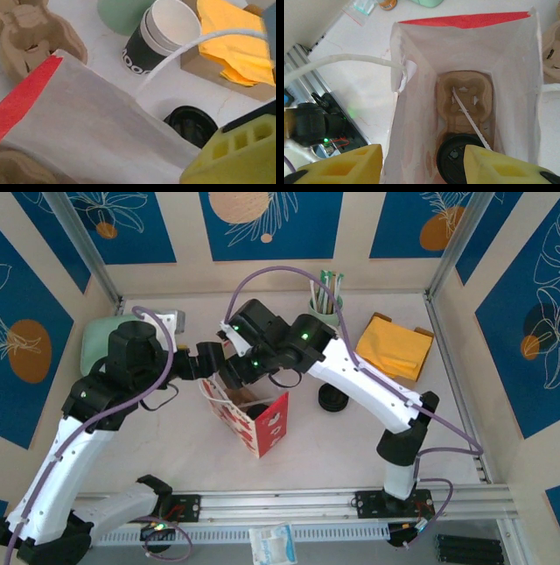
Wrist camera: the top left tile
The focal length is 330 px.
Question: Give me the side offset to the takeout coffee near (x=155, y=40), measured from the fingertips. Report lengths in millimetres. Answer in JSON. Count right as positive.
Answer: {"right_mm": 73}

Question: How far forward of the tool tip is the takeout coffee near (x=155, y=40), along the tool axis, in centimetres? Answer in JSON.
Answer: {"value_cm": 37.4}

